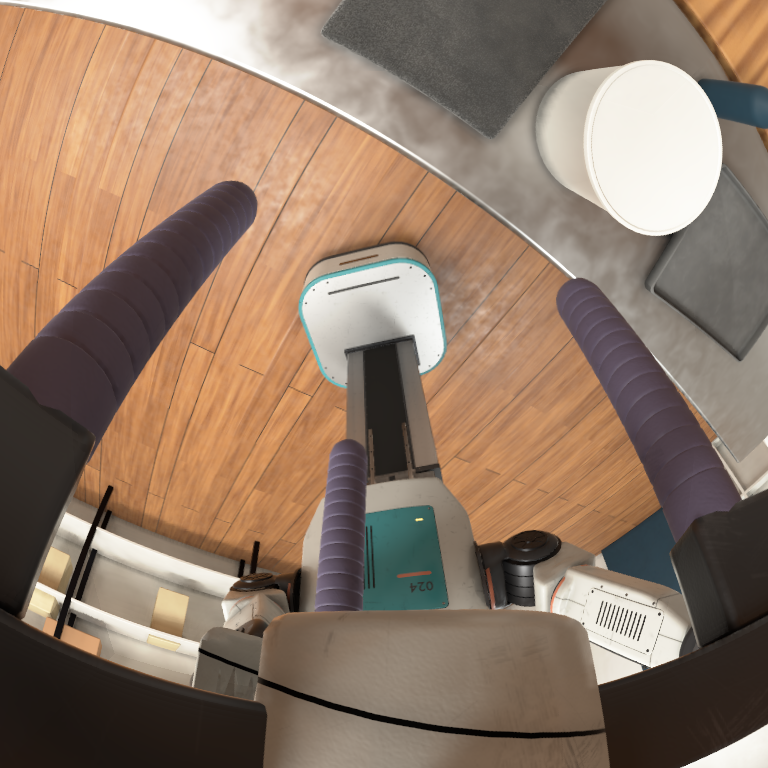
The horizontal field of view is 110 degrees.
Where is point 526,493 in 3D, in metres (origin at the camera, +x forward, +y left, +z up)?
(2.587, -0.993, -0.763)

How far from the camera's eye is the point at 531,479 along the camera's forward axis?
2.488 metres

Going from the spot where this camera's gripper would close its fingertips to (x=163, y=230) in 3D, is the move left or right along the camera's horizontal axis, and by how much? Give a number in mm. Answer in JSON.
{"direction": "left", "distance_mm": 45}

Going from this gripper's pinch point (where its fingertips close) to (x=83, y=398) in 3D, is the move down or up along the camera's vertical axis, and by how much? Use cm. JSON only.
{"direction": "down", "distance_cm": 2.3}

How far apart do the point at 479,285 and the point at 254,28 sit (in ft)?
4.538

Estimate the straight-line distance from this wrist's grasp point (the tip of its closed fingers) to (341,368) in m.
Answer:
1.393

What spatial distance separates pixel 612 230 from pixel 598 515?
10.142 feet

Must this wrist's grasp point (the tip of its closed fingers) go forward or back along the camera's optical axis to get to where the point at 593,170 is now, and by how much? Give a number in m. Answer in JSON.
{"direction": "forward", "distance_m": 0.215}

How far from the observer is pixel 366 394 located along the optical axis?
4.113 ft

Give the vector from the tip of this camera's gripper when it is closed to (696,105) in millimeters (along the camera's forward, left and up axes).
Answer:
(149, -374, 314)

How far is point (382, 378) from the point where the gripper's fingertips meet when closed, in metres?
1.160

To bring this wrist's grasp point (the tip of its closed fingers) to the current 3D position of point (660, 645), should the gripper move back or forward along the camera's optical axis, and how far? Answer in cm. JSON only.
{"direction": "forward", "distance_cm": 16.1}

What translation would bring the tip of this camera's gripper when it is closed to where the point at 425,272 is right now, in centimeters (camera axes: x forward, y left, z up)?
(116.0, -13.7, 35.4)

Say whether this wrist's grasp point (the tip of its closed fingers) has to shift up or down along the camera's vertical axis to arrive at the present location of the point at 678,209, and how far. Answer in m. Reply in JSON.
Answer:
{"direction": "up", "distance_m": 0.202}

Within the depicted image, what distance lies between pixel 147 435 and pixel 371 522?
1.953 metres

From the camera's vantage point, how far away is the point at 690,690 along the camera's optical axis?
3.2 cm

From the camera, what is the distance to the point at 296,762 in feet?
0.084

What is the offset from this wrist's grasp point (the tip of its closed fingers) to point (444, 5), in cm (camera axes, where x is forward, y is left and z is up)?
(20.0, -7.5, 45.9)

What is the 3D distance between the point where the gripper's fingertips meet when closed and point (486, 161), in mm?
489

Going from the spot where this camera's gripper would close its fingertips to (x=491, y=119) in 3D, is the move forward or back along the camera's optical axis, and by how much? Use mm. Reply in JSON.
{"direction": "forward", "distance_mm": 302}
